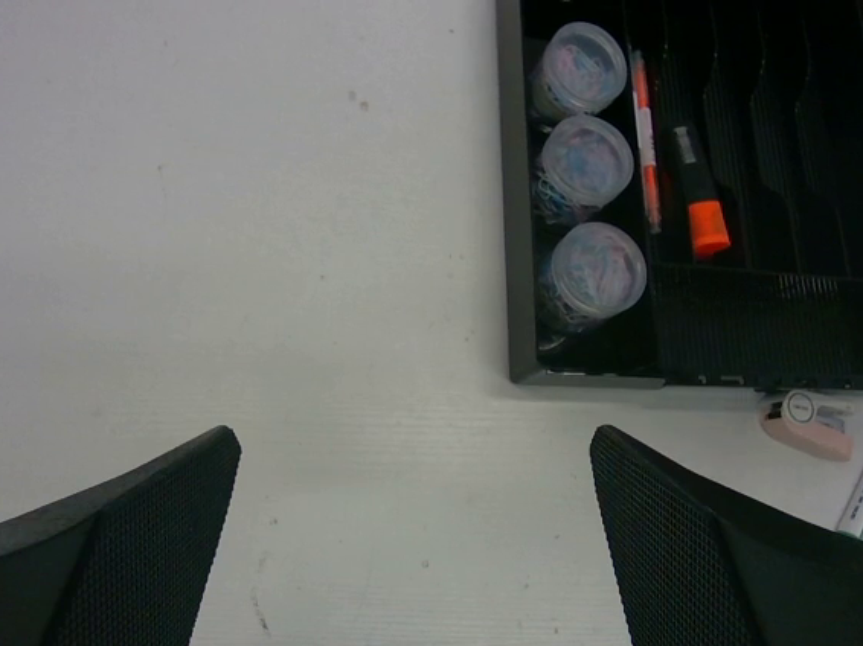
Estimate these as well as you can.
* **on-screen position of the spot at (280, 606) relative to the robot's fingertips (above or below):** below
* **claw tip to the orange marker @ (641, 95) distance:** 42 cm
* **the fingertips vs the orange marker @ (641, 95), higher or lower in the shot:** lower
